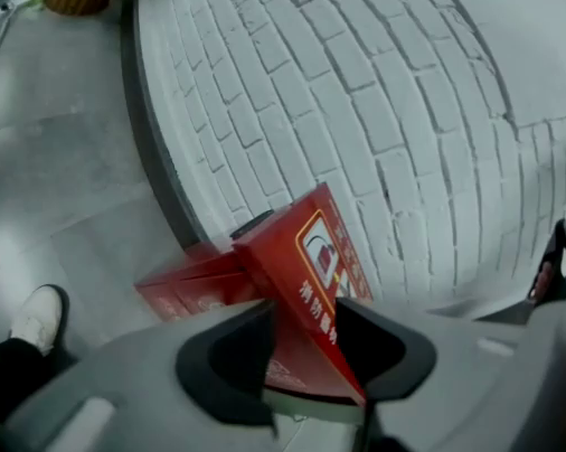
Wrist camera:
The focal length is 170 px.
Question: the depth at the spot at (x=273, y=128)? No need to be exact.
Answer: 29 cm

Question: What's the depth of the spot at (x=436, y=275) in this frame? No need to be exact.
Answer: 27 cm

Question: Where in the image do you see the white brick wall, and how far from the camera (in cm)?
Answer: (x=381, y=79), 19 cm

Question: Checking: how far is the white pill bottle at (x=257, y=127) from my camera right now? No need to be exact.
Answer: not in the image

